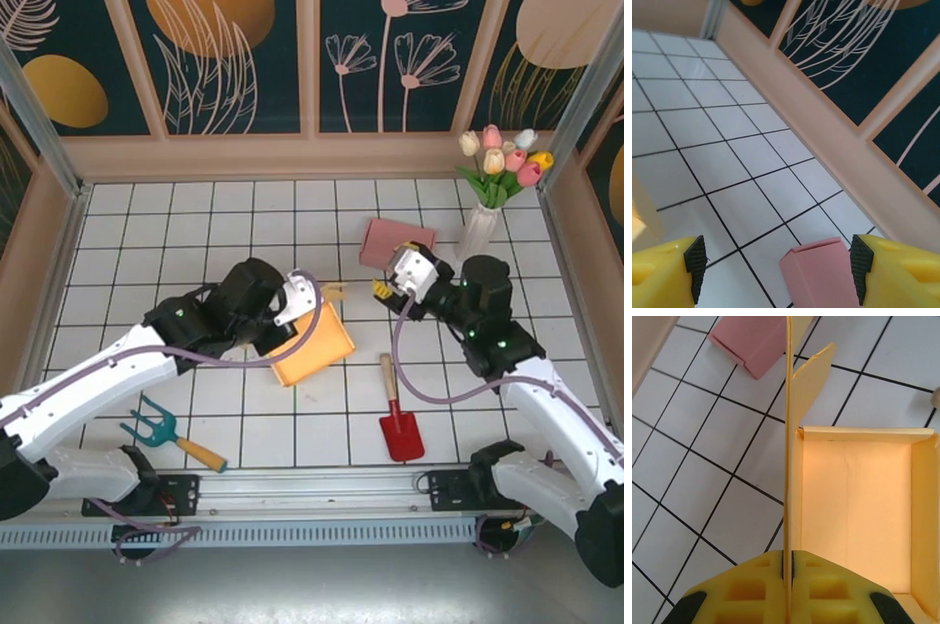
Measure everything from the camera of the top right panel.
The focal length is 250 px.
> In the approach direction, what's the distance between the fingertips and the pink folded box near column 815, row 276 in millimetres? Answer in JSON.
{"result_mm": 163}
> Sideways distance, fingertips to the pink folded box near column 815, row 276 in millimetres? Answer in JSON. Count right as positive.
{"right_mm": 54}
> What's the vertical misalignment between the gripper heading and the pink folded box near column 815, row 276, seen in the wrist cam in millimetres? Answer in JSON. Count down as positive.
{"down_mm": 222}
